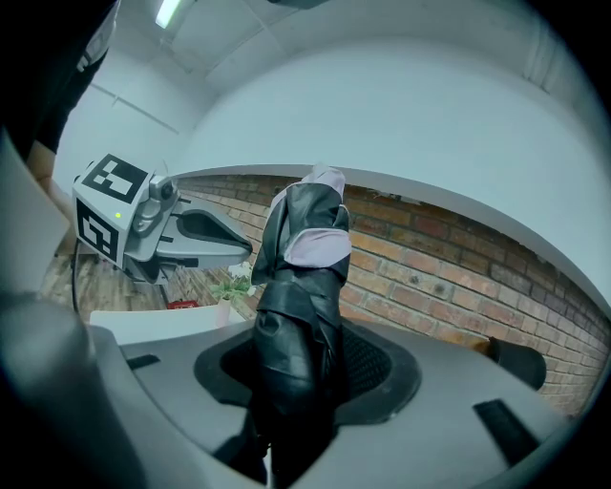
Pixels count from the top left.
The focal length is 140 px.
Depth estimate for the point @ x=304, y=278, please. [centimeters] 9.5 centimetres
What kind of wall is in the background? The lower part of the wall is brick and the upper part is plain and pale.
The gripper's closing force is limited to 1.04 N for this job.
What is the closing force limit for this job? 1.04 N
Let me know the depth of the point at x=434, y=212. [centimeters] 36.1 centimetres
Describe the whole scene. A bundled black and pale pink item is upright in front of the camera, and another gripper with black-and-white square markers reaches in from the left. Behind them is a wall with brick below and a pale surface above. Some greenery with white flowers and a dark object at the right are also visible.
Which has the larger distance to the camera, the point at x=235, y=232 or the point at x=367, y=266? the point at x=367, y=266
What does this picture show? A wide-angle view from a gripper shows a folded black and pale pink item in front of it, with a second marker-covered gripper at the left.
